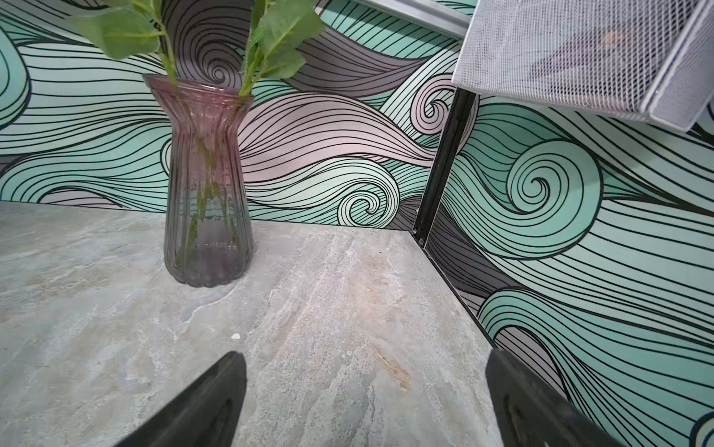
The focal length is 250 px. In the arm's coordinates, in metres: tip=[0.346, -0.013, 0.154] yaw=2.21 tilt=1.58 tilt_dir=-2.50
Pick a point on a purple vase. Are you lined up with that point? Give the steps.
Purple vase: at (206, 236)
Spot straight below the gripper: below the picture
Gap right in the picture ≈ -0.174 m
Gap up in the picture ≈ 0.194 m
Picture right, in the arm's axes = (cos(yaw), sin(yaw)) = (cos(2.21), sin(2.21)) = (-0.597, 0.803)
Picture up, in the arm's axes = (-sin(yaw), cos(yaw)) = (-0.803, -0.597)
Move = gap right × picture right + gap up × picture up = -0.174 × (-0.597, 0.803) + 0.194 × (-0.803, -0.597) = (-0.052, -0.256) m
Goal = tip + move = (0.346, -0.013) + (-0.052, -0.256) = (0.294, -0.269) m
Distance to move = √((-0.052)² + (-0.256)²) = 0.261 m
Lined up (within 0.02 m)? 0.261 ≥ 0.02, so no
